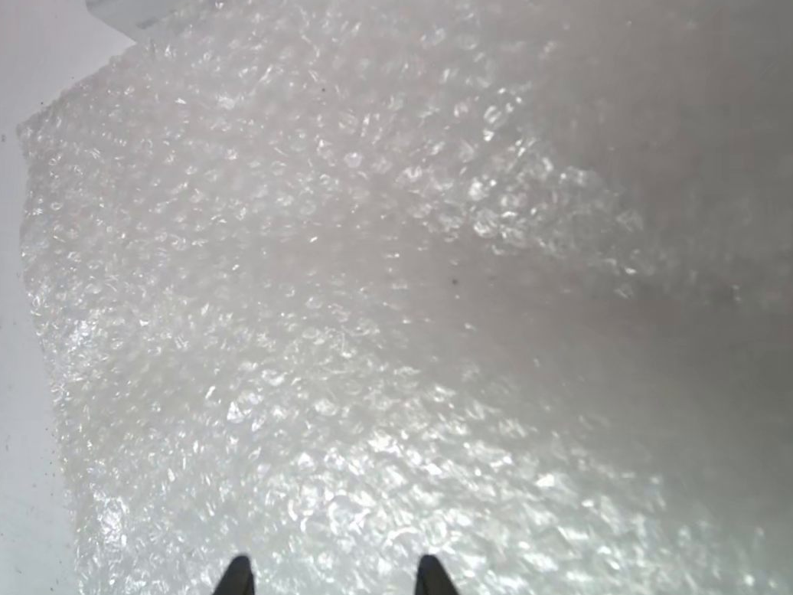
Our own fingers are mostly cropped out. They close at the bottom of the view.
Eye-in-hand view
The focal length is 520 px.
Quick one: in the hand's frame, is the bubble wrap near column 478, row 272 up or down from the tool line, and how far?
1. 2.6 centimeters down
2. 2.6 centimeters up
2
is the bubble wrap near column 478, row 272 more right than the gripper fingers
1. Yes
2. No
1
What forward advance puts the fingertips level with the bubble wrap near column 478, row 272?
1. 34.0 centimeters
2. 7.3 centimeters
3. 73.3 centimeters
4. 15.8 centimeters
2
